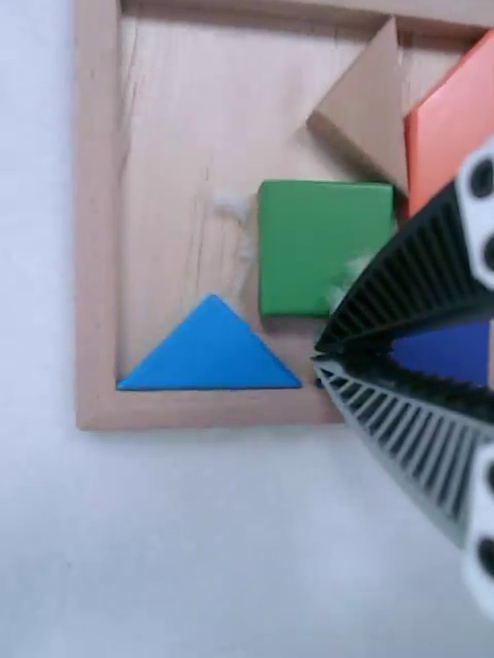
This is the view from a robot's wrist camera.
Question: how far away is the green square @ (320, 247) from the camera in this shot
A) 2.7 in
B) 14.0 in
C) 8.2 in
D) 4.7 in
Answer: D

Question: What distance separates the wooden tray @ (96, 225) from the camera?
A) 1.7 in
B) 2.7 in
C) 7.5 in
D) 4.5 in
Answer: D

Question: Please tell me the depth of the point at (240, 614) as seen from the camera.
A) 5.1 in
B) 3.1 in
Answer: A

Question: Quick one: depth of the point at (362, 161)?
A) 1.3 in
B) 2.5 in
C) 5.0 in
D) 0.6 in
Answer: C

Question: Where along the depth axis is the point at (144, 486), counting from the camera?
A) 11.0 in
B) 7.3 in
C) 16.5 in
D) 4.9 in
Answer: D

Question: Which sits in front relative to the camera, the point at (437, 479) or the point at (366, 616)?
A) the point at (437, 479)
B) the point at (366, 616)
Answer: A

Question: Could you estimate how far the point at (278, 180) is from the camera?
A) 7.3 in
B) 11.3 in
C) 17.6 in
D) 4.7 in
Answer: D

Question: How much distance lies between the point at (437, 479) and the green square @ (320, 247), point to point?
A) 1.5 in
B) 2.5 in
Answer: B

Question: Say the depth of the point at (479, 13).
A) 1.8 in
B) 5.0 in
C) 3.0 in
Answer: B

